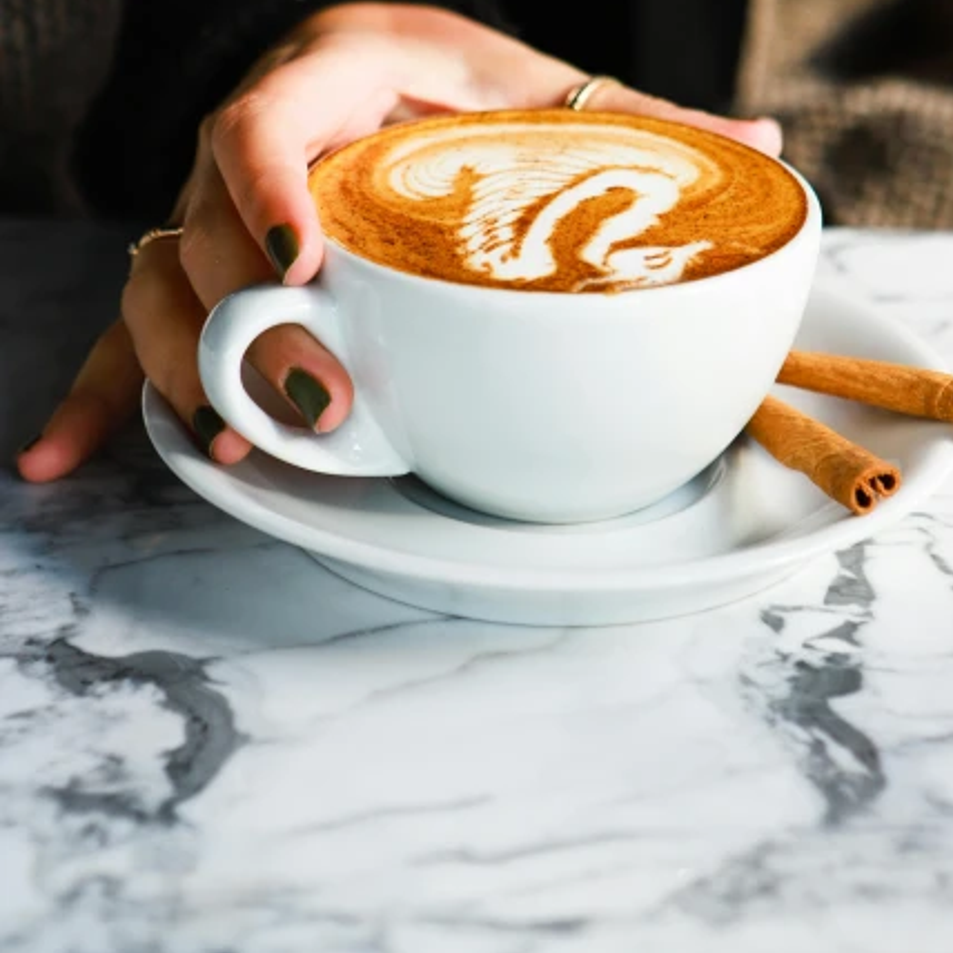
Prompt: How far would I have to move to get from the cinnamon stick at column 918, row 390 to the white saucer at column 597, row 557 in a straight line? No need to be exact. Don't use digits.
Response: eight centimetres

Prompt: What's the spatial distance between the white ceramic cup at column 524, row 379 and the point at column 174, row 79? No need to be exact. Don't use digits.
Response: twenty-six centimetres

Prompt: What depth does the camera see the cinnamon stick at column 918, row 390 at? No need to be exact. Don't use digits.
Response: forty-eight centimetres

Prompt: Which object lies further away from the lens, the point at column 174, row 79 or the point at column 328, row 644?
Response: the point at column 174, row 79

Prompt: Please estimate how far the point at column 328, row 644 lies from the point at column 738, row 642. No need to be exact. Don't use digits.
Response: eight centimetres

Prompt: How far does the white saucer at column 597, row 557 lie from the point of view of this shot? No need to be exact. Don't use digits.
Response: forty-five centimetres

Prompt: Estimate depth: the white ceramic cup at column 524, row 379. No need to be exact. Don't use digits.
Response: forty-three centimetres

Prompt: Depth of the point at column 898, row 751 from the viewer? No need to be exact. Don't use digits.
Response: forty-two centimetres

